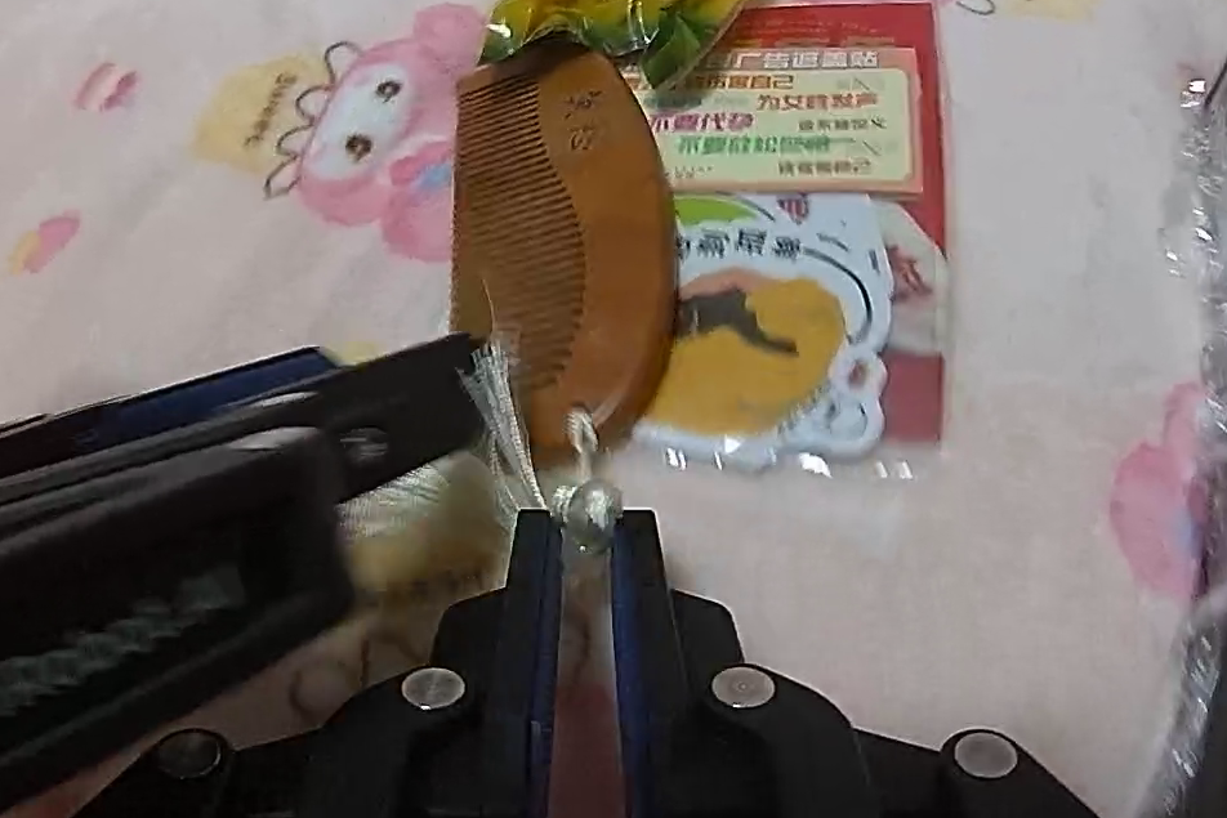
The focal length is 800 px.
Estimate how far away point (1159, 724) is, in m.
0.107
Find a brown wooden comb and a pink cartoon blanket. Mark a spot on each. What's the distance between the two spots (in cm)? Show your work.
Brown wooden comb: pixel (561, 255), depth ~ 16.7 cm
Pink cartoon blanket: pixel (124, 98), depth ~ 21.2 cm
Gap across the image ~ 14.9 cm
Depth gap = 21.2 - 16.7 = 4.5 cm
Straight-line distance = sqrt(gap across the image**2 + depth gap**2) = sqrt(14.9**2 + 4.5**2) = 15.6 cm
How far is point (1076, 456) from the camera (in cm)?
13.2
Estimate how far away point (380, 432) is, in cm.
11.0
